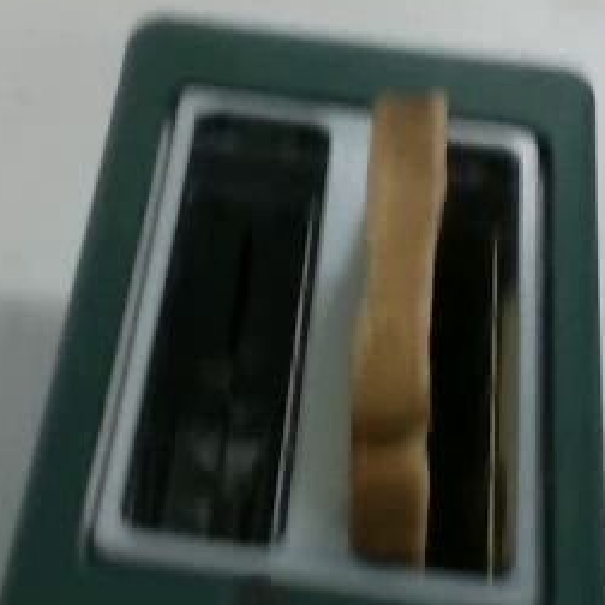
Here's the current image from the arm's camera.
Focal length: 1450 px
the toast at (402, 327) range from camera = 27.0 cm.
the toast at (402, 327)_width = 1.4 cm.
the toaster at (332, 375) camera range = 31.9 cm.
